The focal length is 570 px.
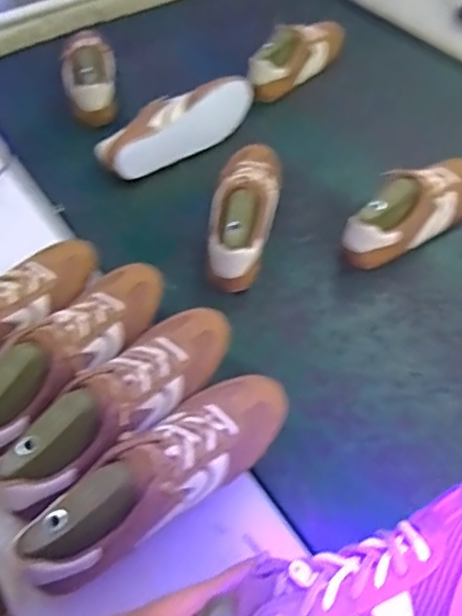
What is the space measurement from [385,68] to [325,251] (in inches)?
20.70

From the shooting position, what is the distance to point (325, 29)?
1.12 metres

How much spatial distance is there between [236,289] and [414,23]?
80.1 cm

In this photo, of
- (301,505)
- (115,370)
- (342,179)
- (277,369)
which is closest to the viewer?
(115,370)

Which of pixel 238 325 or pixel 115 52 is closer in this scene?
pixel 238 325

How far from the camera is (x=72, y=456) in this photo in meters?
0.57

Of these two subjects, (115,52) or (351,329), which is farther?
(115,52)

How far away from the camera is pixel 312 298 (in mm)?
800

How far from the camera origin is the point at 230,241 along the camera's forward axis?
0.76m

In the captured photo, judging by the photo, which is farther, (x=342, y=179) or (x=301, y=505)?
(x=342, y=179)

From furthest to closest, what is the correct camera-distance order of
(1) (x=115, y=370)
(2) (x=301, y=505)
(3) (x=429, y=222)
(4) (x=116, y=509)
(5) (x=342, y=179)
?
(5) (x=342, y=179) → (3) (x=429, y=222) → (2) (x=301, y=505) → (1) (x=115, y=370) → (4) (x=116, y=509)

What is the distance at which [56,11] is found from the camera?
1.17 metres

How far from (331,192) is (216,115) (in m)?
0.24

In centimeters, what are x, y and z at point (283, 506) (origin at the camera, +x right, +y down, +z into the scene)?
(6.0, 21.9, 65.6)

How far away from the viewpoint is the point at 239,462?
58.4cm

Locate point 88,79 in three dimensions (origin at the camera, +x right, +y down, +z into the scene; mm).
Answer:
(-252, -405, 980)

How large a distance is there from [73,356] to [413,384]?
0.41 metres

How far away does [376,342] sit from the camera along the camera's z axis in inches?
29.75

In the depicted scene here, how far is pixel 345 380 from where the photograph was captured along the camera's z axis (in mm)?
724

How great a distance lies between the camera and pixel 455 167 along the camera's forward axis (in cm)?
87.1

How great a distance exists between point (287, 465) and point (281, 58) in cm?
74.7

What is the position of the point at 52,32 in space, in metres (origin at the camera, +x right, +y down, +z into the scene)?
(-0.387, -0.598, 1.196)

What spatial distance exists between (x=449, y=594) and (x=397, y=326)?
0.49 meters
